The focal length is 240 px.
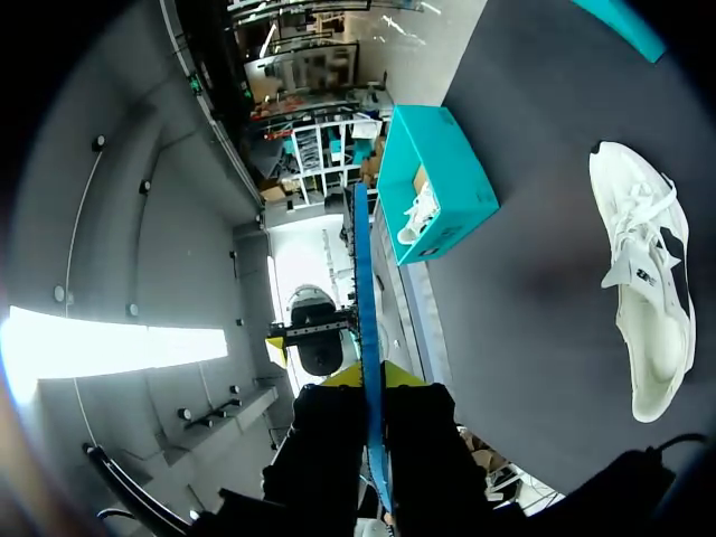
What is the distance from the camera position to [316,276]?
4831mm

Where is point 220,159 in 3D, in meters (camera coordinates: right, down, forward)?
(-2.548, -1.909, 2.908)

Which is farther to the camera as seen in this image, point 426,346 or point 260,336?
point 260,336

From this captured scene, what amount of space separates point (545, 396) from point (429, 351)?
91.6 cm

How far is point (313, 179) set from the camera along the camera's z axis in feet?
14.035

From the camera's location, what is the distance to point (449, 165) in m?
0.410

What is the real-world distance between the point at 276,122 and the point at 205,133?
45.43 inches

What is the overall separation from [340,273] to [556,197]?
396.2 cm

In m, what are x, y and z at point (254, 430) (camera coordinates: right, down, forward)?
(-2.309, 2.948, 3.323)

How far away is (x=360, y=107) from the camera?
8.627 ft

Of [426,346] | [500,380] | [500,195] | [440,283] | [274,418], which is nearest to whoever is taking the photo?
[500,195]

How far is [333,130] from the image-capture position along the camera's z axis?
316.6 centimetres

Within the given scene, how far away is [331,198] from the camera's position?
179.97 inches

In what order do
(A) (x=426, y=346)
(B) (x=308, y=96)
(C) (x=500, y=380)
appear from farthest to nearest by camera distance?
1. (B) (x=308, y=96)
2. (A) (x=426, y=346)
3. (C) (x=500, y=380)

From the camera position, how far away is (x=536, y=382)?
35.9cm

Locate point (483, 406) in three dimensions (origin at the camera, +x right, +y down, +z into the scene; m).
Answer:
(0.329, 0.400, 0.582)

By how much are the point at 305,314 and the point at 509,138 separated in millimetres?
452

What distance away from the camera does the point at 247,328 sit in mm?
4450

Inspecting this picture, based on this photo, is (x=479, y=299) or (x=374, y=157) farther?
(x=374, y=157)

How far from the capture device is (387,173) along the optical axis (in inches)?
28.27

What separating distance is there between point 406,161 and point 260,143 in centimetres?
307.4

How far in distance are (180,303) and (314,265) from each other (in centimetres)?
289.1

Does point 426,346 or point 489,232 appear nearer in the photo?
point 489,232
